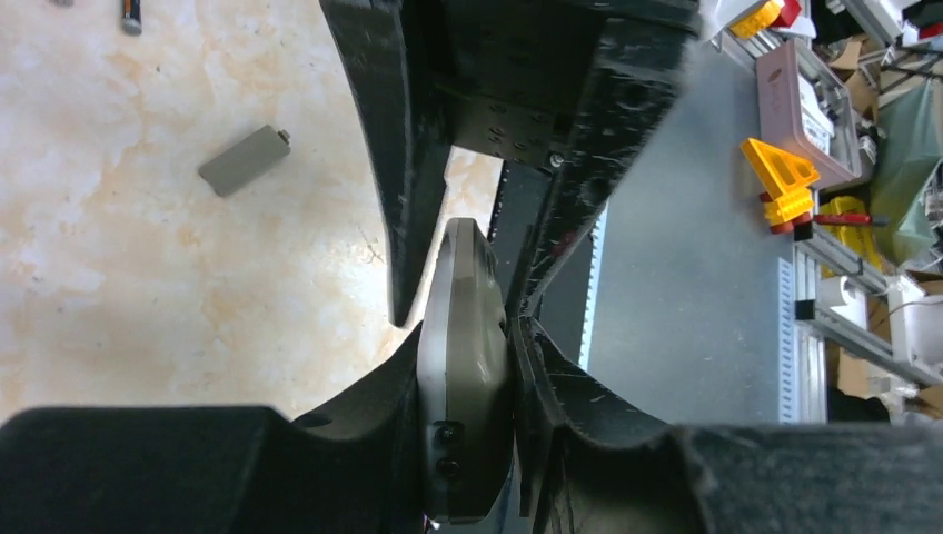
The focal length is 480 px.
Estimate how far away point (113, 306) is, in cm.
26.9
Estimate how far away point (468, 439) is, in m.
0.101
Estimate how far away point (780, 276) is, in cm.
67.1
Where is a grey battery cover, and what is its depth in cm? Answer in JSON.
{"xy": [245, 159], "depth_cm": 32.0}
